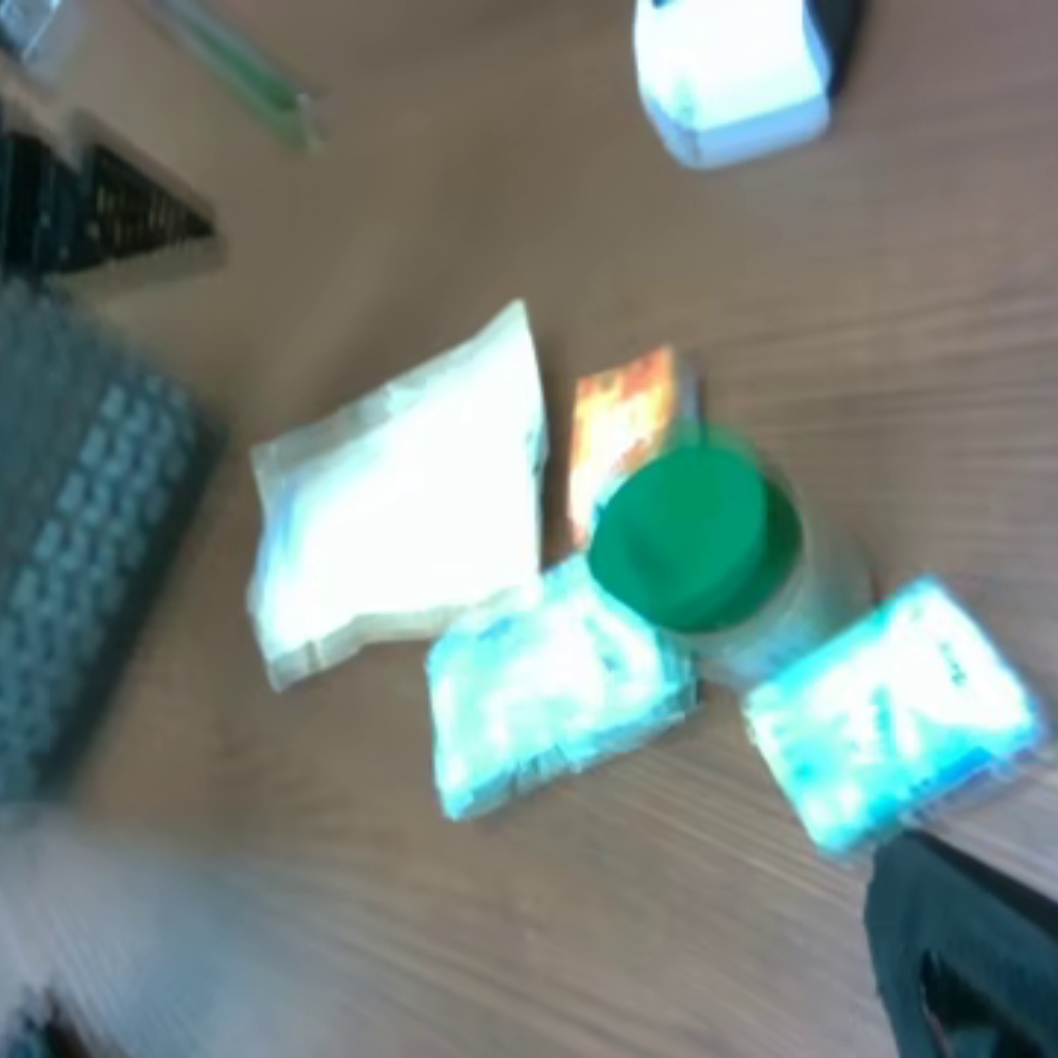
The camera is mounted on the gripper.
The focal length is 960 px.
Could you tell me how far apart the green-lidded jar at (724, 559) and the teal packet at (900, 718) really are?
7.2cm.
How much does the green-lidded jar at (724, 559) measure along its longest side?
8.2cm.
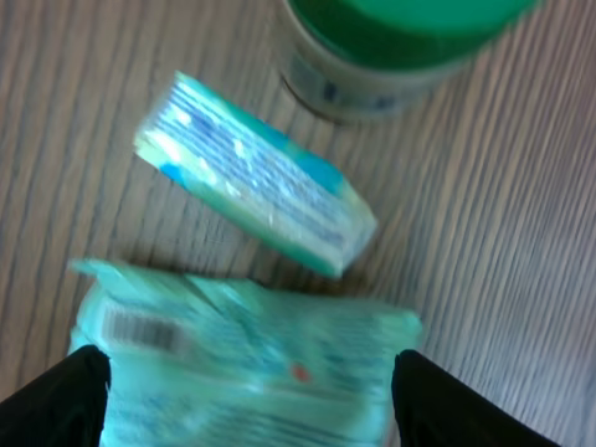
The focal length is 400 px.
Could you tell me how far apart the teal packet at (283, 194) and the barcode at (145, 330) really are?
7.4cm.
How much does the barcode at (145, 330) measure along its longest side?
2.9cm.
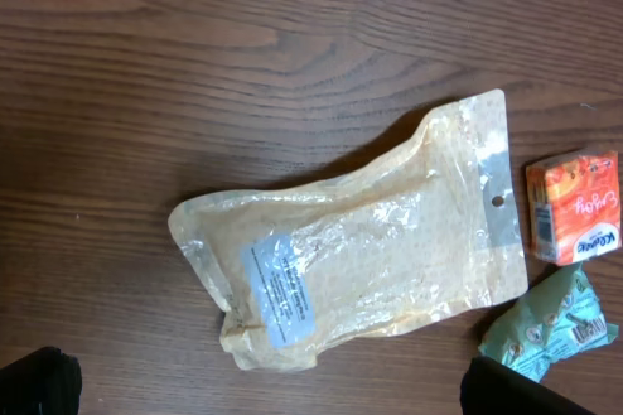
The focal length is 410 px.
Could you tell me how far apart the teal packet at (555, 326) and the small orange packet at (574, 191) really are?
9.9cm.
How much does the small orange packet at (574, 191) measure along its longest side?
7.8cm.
